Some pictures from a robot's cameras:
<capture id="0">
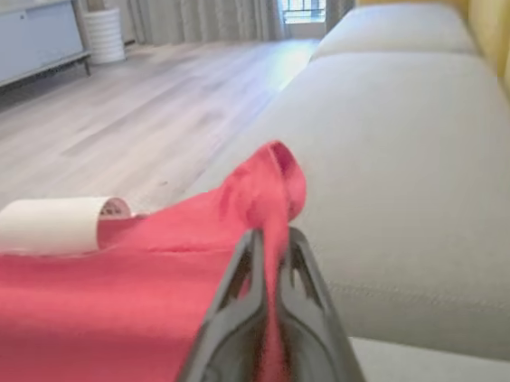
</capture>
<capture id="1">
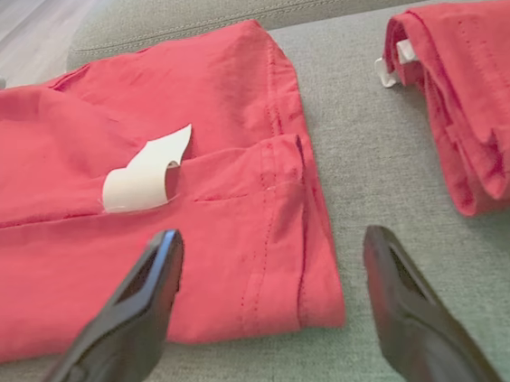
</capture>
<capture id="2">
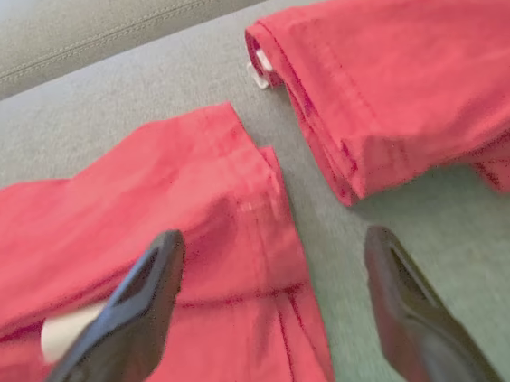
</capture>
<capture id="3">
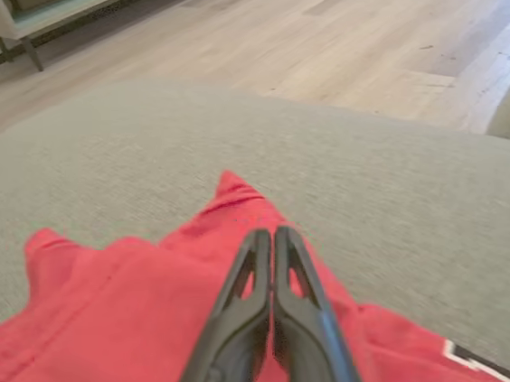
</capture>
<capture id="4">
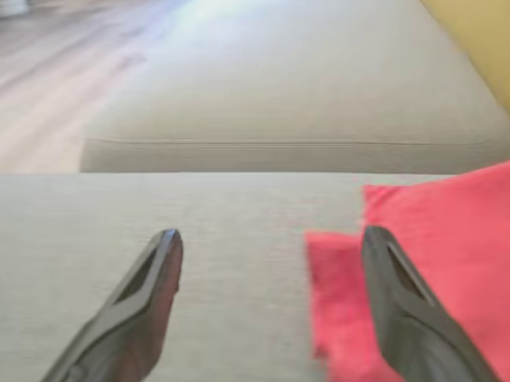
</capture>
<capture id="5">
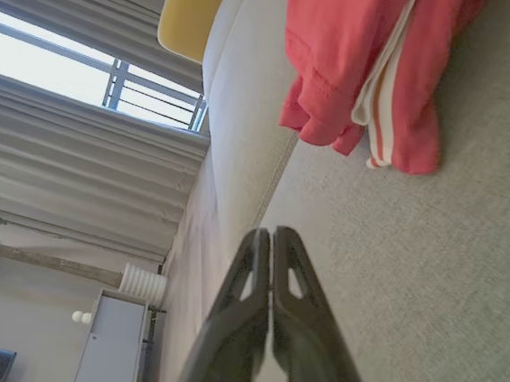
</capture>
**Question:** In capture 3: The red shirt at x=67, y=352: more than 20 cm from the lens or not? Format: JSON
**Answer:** {"estimate": false}

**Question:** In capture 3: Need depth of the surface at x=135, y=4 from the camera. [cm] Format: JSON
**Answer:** {"estimate_cm": 230}

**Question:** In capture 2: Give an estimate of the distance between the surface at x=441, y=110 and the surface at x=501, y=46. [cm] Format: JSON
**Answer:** {"estimate_cm": 4}

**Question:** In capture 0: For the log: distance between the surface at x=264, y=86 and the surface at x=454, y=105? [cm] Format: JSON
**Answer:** {"estimate_cm": 163}

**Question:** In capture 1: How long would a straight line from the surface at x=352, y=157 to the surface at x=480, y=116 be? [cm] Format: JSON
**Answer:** {"estimate_cm": 6}

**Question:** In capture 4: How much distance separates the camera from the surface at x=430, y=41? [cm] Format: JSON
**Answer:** {"estimate_cm": 74}

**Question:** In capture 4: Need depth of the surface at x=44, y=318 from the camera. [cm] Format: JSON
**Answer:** {"estimate_cm": 24}

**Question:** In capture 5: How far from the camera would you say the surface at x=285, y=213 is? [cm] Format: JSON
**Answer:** {"estimate_cm": 38}

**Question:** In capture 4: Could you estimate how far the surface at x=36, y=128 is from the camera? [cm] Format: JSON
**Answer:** {"estimate_cm": 144}

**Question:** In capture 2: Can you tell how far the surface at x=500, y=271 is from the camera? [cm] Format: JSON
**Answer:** {"estimate_cm": 14}

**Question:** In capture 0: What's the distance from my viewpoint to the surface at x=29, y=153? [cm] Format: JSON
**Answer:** {"estimate_cm": 187}

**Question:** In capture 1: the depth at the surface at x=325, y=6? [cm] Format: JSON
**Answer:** {"estimate_cm": 46}

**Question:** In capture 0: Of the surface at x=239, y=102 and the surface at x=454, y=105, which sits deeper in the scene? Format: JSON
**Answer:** {"estimate": "surface at x=239, y=102"}

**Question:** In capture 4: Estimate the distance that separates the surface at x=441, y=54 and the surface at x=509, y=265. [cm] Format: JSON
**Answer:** {"estimate_cm": 60}

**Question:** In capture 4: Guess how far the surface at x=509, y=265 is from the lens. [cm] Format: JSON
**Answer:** {"estimate_cm": 17}

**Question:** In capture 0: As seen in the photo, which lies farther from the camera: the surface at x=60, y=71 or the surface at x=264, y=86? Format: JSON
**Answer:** {"estimate": "surface at x=60, y=71"}

